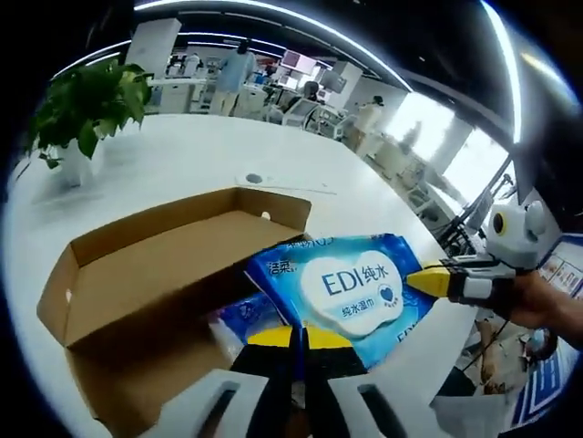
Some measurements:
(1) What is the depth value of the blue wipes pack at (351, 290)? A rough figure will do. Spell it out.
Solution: One hundred thirty-seven millimetres
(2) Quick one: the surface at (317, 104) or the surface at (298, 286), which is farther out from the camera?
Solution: The surface at (317, 104)
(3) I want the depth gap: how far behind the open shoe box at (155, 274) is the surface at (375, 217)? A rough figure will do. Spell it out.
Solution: Three hundred ninety-six millimetres
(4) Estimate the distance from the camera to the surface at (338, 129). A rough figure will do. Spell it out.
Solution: Two thousand six hundred four millimetres
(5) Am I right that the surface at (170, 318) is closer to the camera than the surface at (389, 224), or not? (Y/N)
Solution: Y
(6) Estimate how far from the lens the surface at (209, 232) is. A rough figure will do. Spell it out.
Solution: Two hundred twenty-nine millimetres
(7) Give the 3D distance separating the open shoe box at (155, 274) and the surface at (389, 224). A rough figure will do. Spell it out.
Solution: Five hundred eighty-three millimetres
